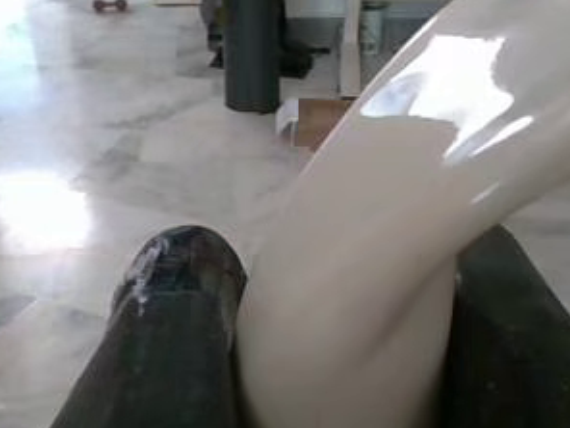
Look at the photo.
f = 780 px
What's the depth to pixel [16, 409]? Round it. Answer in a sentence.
From the viewpoint of this photo, pixel [16, 409] is 39 in away.
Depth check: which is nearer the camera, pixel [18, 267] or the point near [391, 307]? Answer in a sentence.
Out of pixel [18, 267] and the point near [391, 307], closest to the camera is the point near [391, 307].
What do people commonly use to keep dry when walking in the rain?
An umbrella
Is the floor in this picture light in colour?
Yes, it's pale.
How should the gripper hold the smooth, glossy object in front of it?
Grip it firmly but gently on both sides, as its shiny surface could be slippery.
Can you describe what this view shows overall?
A large, glossy cream-coloured curved object fills much of the view, with dark gripper fingers on either side of it. Behind it is a pale, marbled floor with bright reflections. A dark cylinder and a small brown item are among the things in the background.
